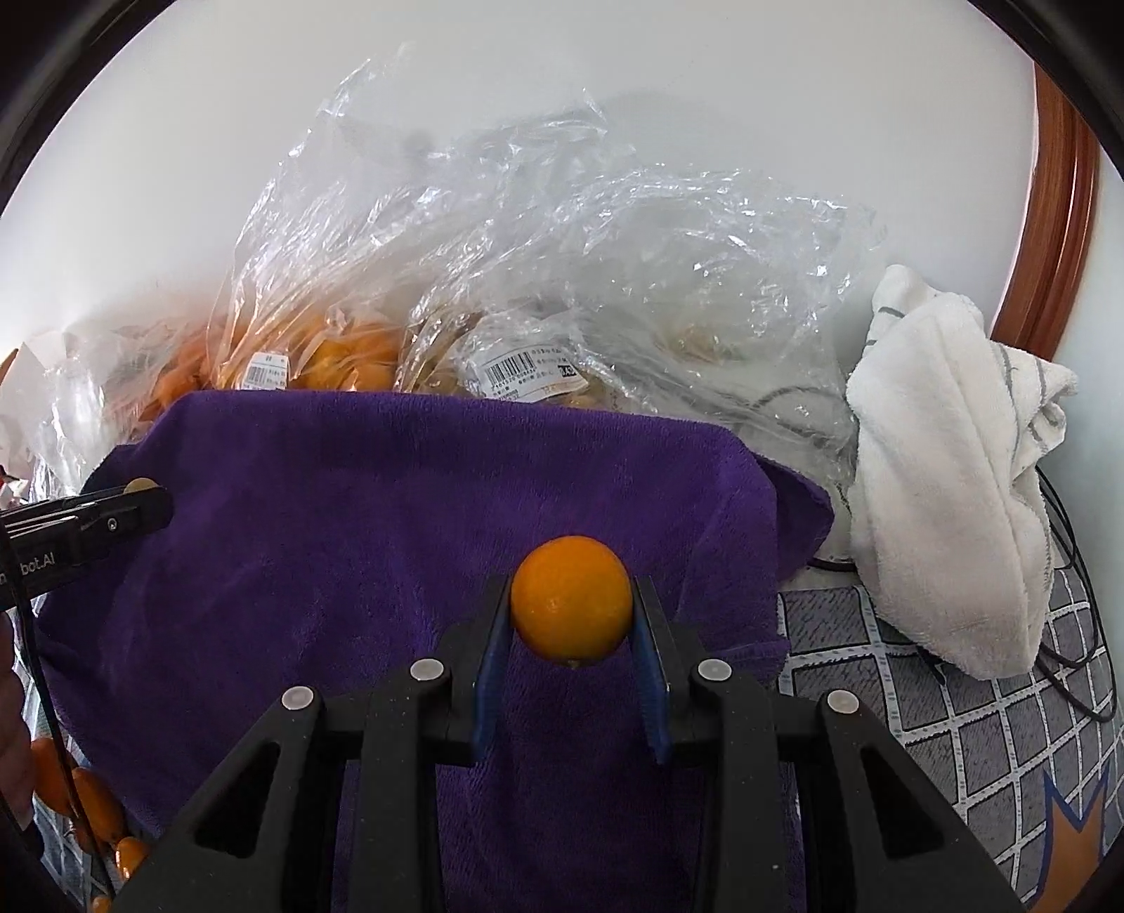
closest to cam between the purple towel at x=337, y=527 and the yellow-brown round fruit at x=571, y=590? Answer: The yellow-brown round fruit is the nearer one.
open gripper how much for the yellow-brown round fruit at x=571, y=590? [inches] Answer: 1.1 inches, roughly.
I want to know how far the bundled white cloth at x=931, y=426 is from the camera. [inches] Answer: It's roughly 5.3 inches from the lens.
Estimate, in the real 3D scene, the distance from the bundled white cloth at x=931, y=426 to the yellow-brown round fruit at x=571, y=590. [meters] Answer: Best guess: 0.162 meters.
